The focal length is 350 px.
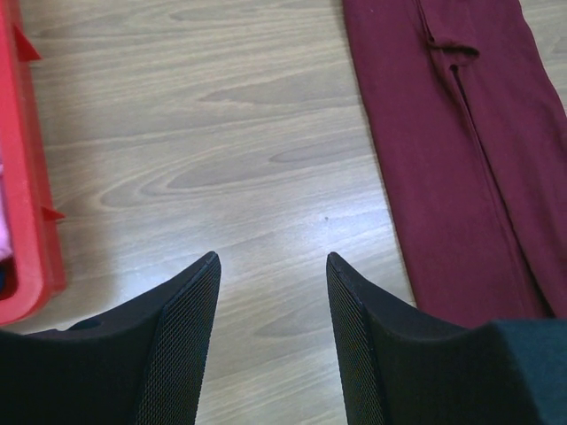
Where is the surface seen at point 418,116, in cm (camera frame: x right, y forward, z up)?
(13.8, 35.9, 10.4)

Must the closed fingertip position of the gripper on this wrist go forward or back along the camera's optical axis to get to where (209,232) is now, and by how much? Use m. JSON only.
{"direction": "forward", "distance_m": 0.156}

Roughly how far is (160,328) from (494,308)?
0.35 meters

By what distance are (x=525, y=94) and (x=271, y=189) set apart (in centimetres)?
31.8

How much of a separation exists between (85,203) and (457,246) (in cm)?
34.4

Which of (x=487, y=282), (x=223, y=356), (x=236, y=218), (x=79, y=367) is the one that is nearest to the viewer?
(x=79, y=367)

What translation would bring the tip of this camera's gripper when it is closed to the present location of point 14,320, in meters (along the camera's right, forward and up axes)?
(-0.150, 0.048, -0.041)

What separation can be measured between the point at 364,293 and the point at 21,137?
237 mm

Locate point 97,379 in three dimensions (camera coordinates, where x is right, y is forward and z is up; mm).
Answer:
(-30, 55, -26)

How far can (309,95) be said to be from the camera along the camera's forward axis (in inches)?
13.79

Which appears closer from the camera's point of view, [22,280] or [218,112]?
[22,280]

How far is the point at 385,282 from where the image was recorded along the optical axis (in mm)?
324

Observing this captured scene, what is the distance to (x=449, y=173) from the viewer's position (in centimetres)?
35.3

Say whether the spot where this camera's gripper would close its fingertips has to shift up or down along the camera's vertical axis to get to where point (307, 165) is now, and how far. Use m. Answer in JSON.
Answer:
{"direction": "up", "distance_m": 0.068}

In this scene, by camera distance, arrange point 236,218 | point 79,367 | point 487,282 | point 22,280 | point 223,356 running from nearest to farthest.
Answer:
point 79,367, point 22,280, point 223,356, point 236,218, point 487,282

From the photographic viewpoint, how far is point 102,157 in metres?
0.30

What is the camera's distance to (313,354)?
29.9 cm

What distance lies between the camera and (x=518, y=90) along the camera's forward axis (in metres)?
0.39

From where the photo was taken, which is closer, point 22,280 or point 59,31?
point 22,280

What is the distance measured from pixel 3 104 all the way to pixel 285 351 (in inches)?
10.66

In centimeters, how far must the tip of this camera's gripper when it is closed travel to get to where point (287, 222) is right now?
17.1

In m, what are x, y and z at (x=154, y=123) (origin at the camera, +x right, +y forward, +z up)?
(-0.120, 0.316, 0.085)

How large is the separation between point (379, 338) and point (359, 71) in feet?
1.15

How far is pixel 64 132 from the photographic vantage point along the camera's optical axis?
0.30 m

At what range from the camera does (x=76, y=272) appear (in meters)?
0.28

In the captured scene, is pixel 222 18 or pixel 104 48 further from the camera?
pixel 222 18

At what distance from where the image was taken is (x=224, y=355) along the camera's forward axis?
28.6 cm
